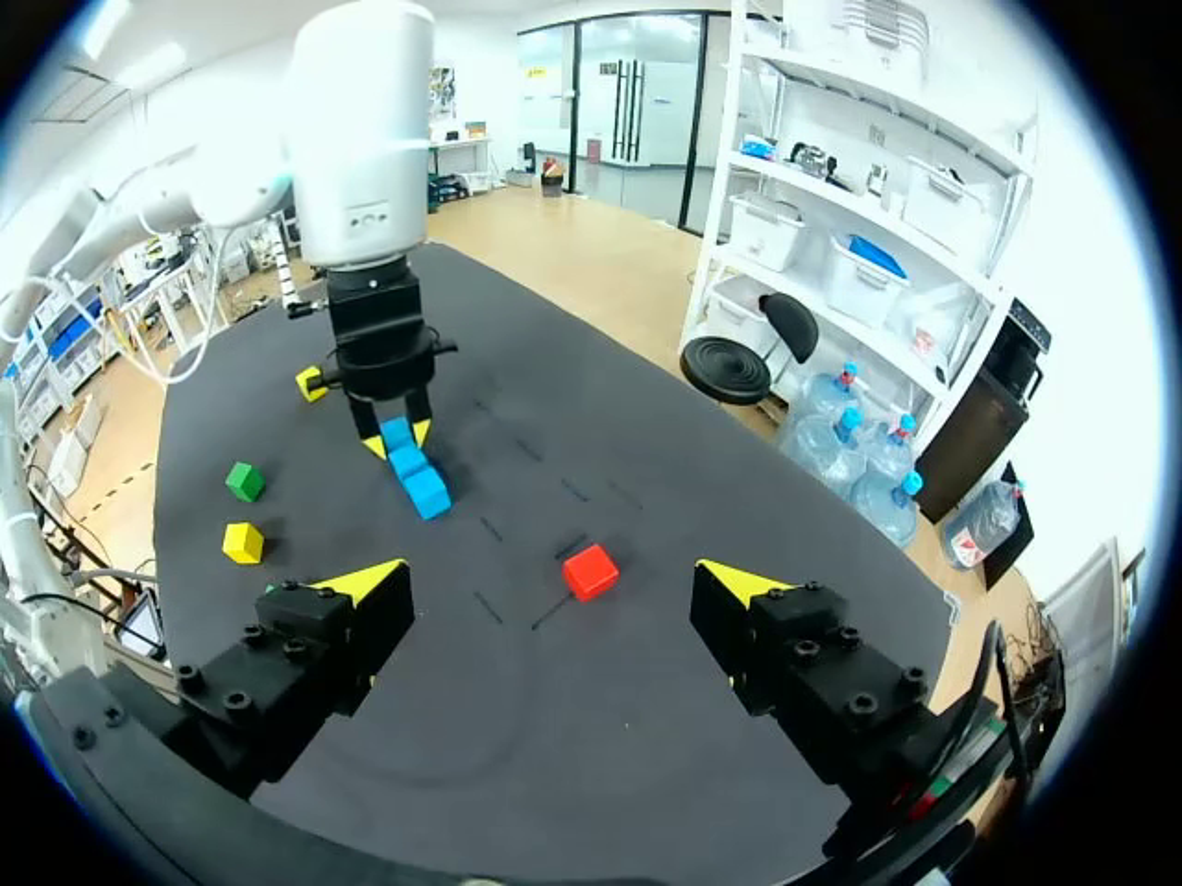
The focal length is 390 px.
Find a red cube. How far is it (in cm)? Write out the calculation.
Position in the image: (588, 571)
Endpoints: (569, 584), (610, 562)
Apparent size = √((610 − 569)² + (584 − 562)²) = 47 px
Actual size ≈ 3.5 cm
Depth = focal length × actual size ÷ apparent size = 390 × 3.5 ÷ 47 = 29.0 cm
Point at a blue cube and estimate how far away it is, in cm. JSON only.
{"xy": [425, 488], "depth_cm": 32.3}
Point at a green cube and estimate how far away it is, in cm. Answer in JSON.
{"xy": [244, 478], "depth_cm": 31.0}
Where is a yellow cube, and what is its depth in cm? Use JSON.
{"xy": [244, 539], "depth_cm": 26.1}
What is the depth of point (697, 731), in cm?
21.2
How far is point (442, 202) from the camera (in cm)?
346.3
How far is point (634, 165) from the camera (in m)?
2.929
